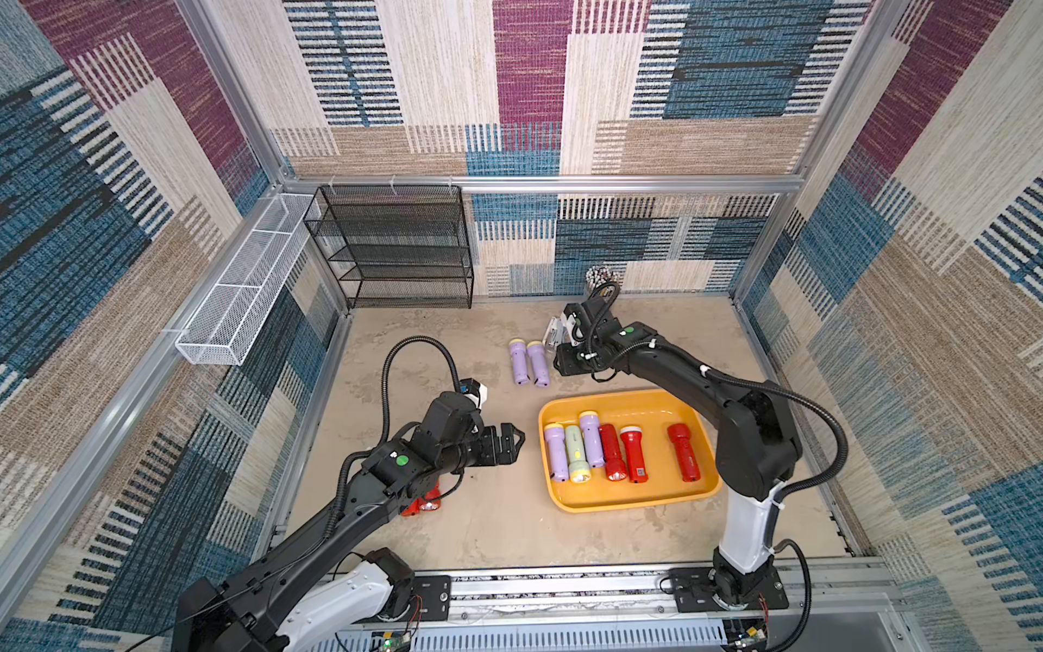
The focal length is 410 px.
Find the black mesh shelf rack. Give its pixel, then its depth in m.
(386, 243), 1.110 m
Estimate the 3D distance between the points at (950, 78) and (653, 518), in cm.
88.0
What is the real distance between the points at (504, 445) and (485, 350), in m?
0.460
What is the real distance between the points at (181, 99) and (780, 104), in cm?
111.3
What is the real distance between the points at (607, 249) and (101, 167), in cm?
98.9
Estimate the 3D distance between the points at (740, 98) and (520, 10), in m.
0.468
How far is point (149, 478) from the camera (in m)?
0.623
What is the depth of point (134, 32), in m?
0.604
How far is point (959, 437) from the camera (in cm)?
63.2
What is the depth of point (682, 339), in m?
1.127
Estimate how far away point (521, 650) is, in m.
0.706
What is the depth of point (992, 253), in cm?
57.6
